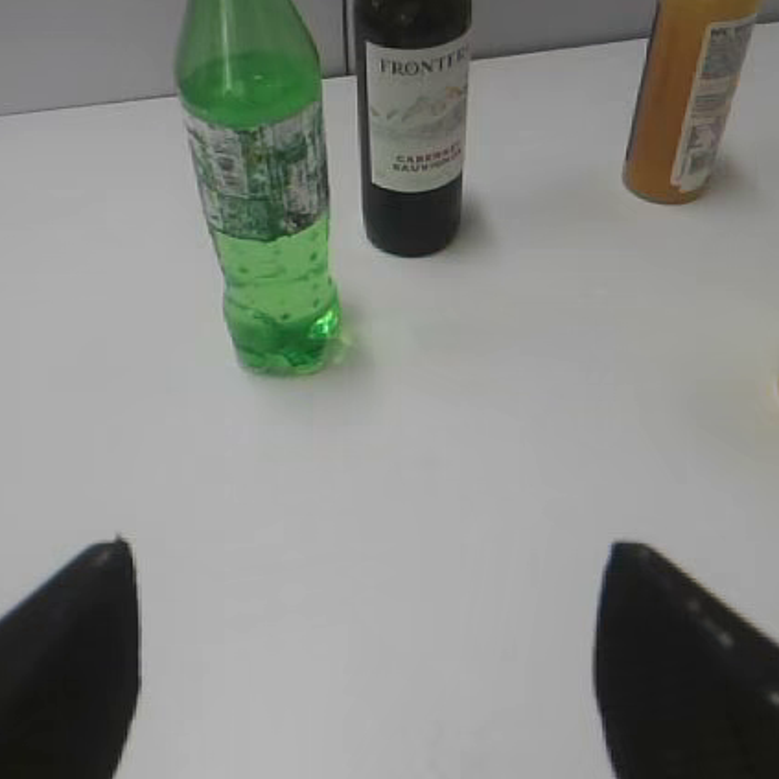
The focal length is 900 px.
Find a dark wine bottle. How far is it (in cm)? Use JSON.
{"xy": [413, 8], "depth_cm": 43.7}
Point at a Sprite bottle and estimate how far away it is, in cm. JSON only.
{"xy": [245, 63], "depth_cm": 36.4}
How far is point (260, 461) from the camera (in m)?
0.456
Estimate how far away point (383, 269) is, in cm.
55.6
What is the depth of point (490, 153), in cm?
64.2
